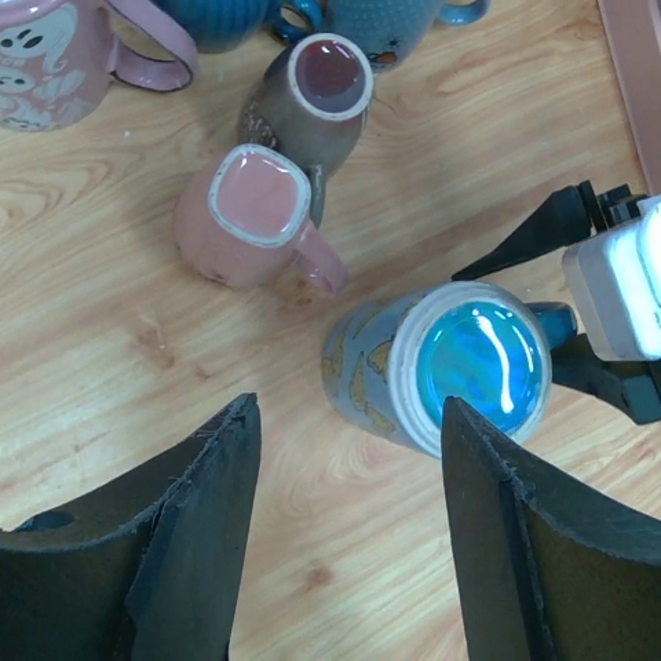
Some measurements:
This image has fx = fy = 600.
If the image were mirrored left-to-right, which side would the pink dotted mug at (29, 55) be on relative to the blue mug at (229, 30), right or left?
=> right
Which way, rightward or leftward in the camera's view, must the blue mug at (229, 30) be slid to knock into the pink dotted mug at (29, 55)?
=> leftward
